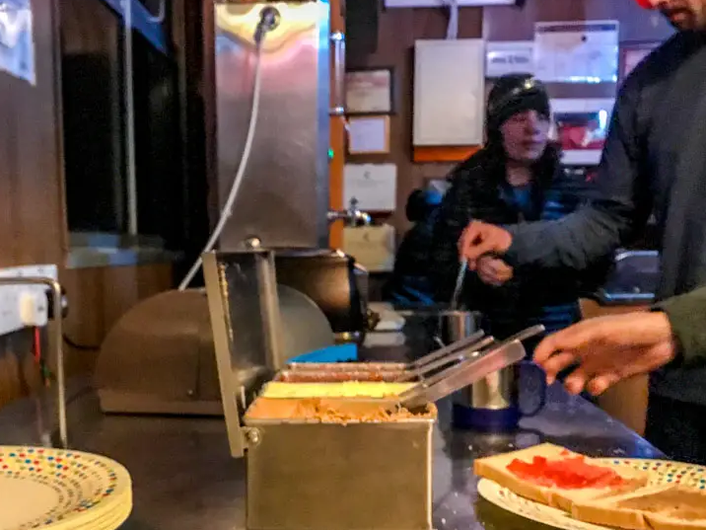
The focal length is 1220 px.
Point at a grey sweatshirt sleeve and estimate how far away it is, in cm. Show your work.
Position in the image: (599, 214)
Endpoints: (552, 266), (639, 85)
Apparent size = sqrt((639 - 552)^2 + (266 - 85)^2) = 201 px
True size ≈ 33.2 cm
Distance = focal length * true size / apparent size = 1220 * 33.2 / 201 = 201.5 cm
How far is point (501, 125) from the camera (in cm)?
300.3
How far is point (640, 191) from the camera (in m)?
1.974
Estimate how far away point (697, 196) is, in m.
1.808
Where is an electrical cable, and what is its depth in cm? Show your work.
Position in the image: (247, 146)
Endpoints: (184, 289), (276, 9)
Apparent size = sqrt((276 - 184)^2 + (289 - 9)^2) = 295 px
True size ≈ 54.4 cm
Distance = focal length * true size / apparent size = 1220 * 54.4 / 295 = 225.0 cm
